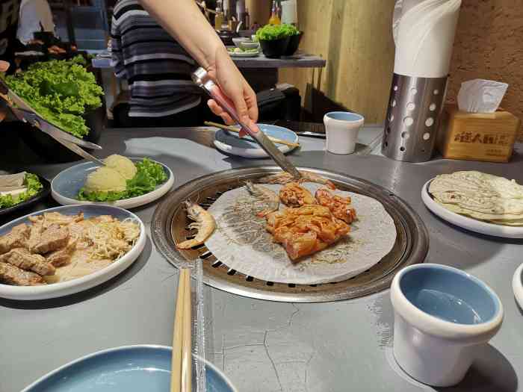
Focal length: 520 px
The true length of the parchment paper on grill, not its pixel size, is 8.6 in.
Checking the white ceramic cup seen at column 441, row 322 against the white plate seen at column 79, row 177, the one with less depth is the white ceramic cup.
Tip to tip, the white plate seen at column 79, row 177 measures about 6.2 in.
Between the blue plate seen at column 122, row 373 and the parchment paper on grill, the one lying at greater depth is the parchment paper on grill.
The breadth of the white ceramic cup seen at column 441, row 322 is about 3.5 in.
Measured in 3D, the distance from the white ceramic cup seen at column 441, row 322 to the blue plate seen at column 122, row 373 is 10.3 in.
